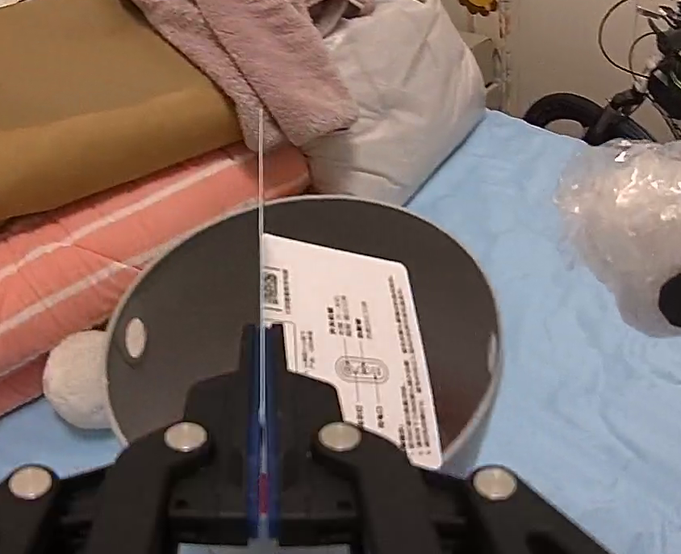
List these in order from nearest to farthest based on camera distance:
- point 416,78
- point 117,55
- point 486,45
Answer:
point 117,55 < point 416,78 < point 486,45

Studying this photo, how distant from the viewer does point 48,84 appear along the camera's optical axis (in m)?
0.489

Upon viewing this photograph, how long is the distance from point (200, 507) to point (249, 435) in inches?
0.76

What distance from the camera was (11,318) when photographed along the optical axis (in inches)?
18.18

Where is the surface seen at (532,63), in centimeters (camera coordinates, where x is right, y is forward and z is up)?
(65.5, 143.3, 66.8)

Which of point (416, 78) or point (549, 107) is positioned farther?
point (549, 107)

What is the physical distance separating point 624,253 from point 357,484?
11.0 centimetres

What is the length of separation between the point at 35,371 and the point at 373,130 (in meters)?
0.557

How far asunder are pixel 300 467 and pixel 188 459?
0.063 feet

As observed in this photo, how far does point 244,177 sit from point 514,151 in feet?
1.715

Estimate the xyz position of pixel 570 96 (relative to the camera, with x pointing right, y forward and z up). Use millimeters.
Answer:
(617, 1138, 444)

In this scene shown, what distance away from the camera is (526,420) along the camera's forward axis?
50.5 centimetres

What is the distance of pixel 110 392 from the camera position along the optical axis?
23.6cm

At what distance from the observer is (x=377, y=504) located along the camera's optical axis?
0.070 metres

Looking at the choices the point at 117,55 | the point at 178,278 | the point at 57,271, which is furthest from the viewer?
the point at 117,55

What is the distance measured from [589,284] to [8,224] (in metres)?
0.761

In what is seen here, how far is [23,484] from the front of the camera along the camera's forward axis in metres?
0.062

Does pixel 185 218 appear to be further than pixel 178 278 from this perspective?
Yes

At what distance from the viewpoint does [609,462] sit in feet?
1.475

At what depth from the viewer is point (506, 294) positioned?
0.634m

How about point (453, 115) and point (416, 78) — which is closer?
point (416, 78)

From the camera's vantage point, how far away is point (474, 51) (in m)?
1.331

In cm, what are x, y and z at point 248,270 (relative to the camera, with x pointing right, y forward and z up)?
(-6.8, 36.6, 0.4)
